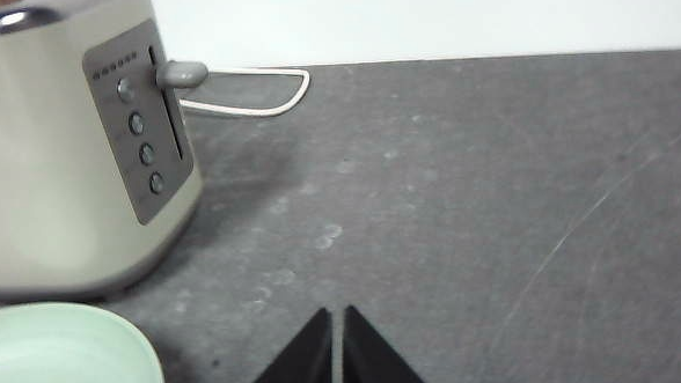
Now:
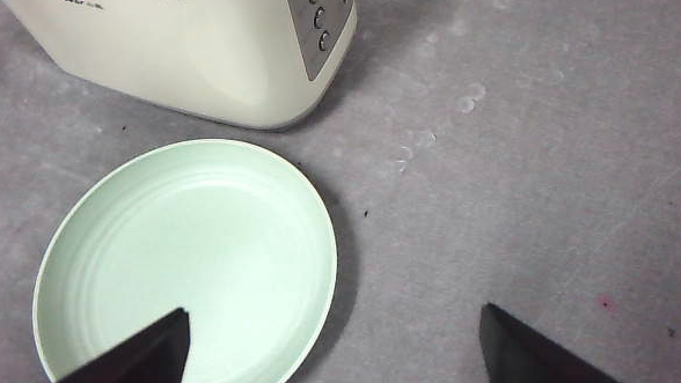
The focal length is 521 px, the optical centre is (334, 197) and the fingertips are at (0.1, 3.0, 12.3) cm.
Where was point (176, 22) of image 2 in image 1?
out of view
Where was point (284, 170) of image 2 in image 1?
[106, 324]
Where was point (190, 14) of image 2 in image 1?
out of view
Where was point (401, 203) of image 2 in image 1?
[259, 342]
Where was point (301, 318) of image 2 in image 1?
out of view
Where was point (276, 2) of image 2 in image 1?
[85, 115]
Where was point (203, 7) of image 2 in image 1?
out of view
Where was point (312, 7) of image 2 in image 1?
[134, 138]
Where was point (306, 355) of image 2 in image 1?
out of view
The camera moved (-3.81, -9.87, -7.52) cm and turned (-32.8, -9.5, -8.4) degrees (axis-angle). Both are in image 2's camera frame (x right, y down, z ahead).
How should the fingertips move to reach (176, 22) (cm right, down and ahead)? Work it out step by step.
In image 1: out of view, so can't triangulate
Estimated depth ≈ 30.8 cm
Right of the camera = (x - centre x) · depth / focal length = (176 - 334) · 30.8 / 521 = -9.3 cm
Down from the camera = (y - centre y) · depth / focal length = (22 - 197) · 30.8 / 521 = -10.3 cm
Offset = (right, down, depth) - fingertips = (-9.3, -10.3, 30.8) - (0.1, 3.0, 12.3) = (-9.4, -13.3, 18.5) cm
Would the fingertips close on that exact spot? no
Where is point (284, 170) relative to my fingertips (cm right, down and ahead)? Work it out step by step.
In image 1: (106, 324)
Lens distortion: small
Without the rotation = (106, 324) rotated by (32.8, 9.5, 8.4) degrees = (204, -11)
Disparity in y = -11 - 170 = -181 px
Pixels from centre = -11 - 197 = -208 px
Depth = (focal length · move down - pixels from centre · move ahead) / disparity = (521 · (-9.87) - (-208) · (-7.52)) / (-181) = (-5142.27 - 1564.16) / (-181) = -6706.43 / (-181) = 37.1 cm
Right of the camera = (x - centre x) · depth / focal length = (284 - 334) · 37.1 / 521 = -3.6 cm
Down from the camera = (y - centre y) · depth / focal length = (170 - 197) · 37.1 / 521 = -1.9 cm
Offset = (right, down, depth) - fingertips = (-3.6, -1.9, 37.1) - (0.1, 3.0, 12.3) = (-3.7, -4.9, 24.8) cm
Would the fingertips close on that exact spot? no
